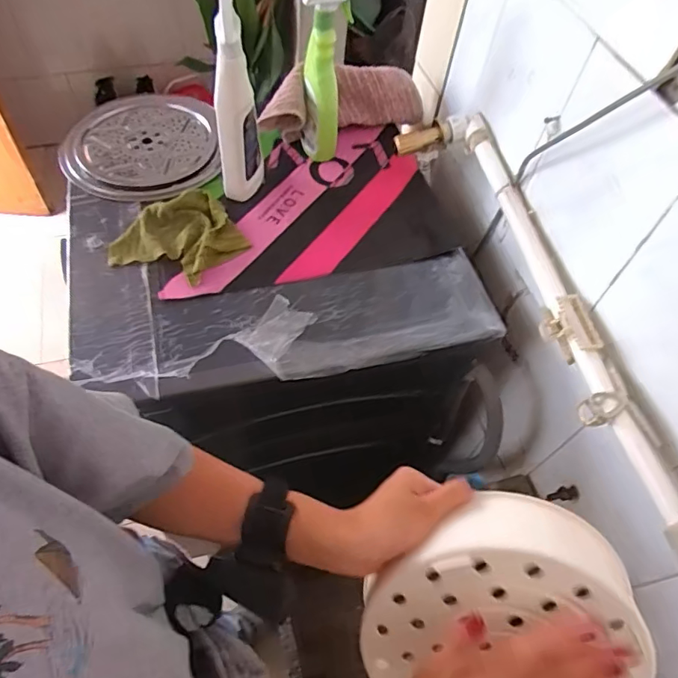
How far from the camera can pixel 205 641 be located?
1.237ft

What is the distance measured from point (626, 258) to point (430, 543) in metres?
0.397

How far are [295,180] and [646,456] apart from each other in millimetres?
605

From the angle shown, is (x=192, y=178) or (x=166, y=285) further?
(x=192, y=178)

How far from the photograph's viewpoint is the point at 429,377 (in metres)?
0.744

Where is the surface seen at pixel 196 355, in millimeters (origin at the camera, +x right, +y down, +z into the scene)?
(-178, 21, 624)

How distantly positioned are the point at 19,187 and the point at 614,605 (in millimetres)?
1883

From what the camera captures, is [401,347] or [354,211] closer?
[401,347]

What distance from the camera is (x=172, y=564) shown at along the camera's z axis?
42.1cm

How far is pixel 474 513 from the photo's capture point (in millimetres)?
387

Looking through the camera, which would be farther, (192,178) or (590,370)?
(192,178)

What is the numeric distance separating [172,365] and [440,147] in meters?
0.514

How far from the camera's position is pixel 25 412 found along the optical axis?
25.9cm

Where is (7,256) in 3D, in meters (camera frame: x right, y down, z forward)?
(-1.189, -0.293, 1.777)

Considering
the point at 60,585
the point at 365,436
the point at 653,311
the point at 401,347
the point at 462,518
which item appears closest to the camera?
the point at 60,585

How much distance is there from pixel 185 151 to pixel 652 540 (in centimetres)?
85.8

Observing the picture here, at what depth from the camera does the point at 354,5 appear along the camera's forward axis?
1659mm

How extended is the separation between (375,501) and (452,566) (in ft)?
0.238

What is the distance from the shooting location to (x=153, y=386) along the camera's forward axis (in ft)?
1.930

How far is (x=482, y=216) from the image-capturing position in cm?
88.3

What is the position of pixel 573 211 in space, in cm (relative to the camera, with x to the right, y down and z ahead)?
(28.4, -15.3, 64.5)

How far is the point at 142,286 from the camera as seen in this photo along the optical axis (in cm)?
67.1

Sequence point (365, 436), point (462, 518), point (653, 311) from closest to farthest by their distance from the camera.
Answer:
1. point (462, 518)
2. point (653, 311)
3. point (365, 436)
